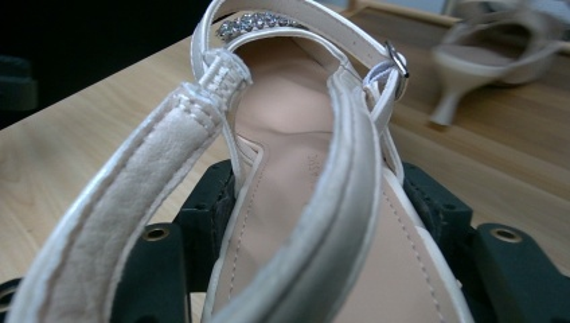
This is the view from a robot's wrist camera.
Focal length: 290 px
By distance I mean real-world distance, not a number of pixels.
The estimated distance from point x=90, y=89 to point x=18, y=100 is 15cm.
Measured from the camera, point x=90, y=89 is 36cm away.
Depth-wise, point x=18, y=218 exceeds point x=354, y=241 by 17cm.
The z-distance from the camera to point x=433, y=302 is 6cm.
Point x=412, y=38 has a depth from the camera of 37cm.
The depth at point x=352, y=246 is 7cm.
